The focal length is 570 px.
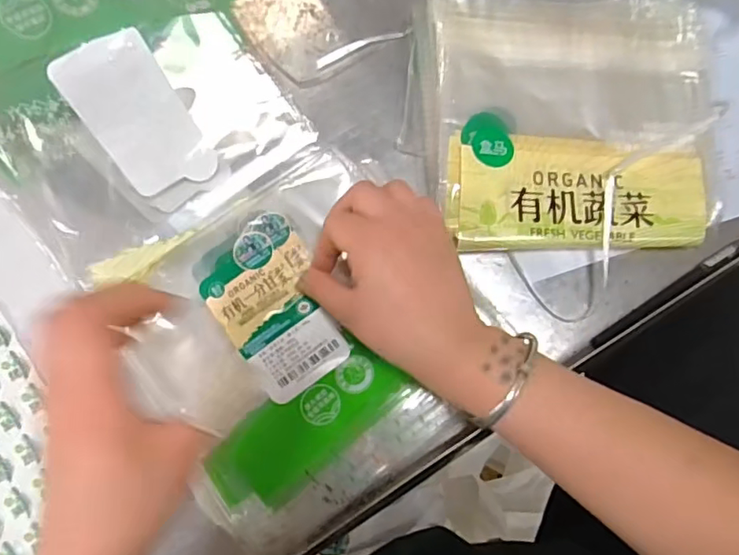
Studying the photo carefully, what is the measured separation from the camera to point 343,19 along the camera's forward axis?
18.34 inches

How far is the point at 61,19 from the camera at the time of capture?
1.106 feet

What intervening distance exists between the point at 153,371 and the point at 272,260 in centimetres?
10.4

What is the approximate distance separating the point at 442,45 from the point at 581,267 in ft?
0.648

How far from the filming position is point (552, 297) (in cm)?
41.9

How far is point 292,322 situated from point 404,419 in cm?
9.8

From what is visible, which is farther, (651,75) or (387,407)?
(651,75)

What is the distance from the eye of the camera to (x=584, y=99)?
1.421ft

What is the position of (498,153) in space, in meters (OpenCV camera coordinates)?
(0.095, -0.090, 0.416)

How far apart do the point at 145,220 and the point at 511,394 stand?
287 millimetres

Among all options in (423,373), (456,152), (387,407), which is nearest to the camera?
(423,373)

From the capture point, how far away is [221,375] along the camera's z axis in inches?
14.87

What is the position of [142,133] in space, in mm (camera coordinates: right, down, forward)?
(-153, -97, 393)

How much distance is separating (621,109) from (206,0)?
30.6cm

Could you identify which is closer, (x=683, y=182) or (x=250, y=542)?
(x=250, y=542)

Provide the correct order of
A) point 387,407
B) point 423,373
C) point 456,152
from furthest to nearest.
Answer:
point 456,152 > point 387,407 > point 423,373

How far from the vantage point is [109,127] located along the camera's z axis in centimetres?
38.2

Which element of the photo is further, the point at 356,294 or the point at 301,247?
the point at 301,247

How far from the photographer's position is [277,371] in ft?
1.241

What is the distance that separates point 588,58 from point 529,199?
0.128 m

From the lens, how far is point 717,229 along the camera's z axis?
41.1 centimetres

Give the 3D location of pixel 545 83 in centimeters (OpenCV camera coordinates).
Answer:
(13.3, -14.7, 42.9)

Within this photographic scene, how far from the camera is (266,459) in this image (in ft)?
1.174
